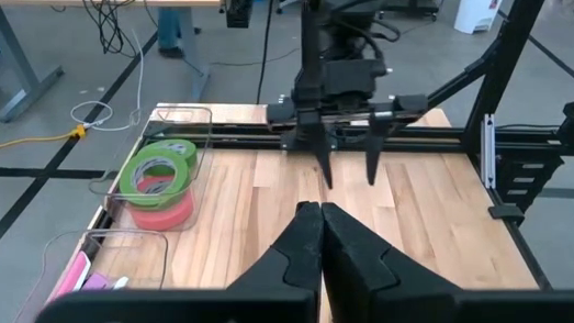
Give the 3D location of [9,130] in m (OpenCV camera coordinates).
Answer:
(-1.800, -0.204, 2.298)

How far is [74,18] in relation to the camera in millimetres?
3675

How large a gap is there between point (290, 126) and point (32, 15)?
4479mm

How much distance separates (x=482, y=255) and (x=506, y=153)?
1.017 feet

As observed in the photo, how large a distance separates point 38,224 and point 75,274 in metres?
1.51

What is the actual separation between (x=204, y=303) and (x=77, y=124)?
269.9 centimetres

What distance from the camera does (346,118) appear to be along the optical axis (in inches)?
16.01

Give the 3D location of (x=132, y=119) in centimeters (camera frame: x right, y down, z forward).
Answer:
(-104.0, -28.5, 239.2)

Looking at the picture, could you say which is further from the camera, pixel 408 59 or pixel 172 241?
pixel 408 59

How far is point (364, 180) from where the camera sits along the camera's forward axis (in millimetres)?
740

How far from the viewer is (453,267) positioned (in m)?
0.58

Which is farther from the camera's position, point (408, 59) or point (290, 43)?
point (290, 43)

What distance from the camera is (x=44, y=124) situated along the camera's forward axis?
7.696ft

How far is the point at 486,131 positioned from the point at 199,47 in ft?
9.70

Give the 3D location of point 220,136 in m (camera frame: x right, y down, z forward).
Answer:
(-0.155, -0.058, 0.828)

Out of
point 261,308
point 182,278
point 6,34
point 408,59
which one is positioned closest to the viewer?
point 261,308

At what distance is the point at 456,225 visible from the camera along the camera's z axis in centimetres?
64.8

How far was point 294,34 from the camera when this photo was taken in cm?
349.4

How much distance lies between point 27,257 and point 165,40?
75.49 inches

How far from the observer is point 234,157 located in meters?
0.79

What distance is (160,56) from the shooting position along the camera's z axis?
3.10 m

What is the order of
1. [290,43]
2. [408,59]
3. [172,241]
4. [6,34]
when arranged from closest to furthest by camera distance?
1. [172,241]
2. [6,34]
3. [408,59]
4. [290,43]
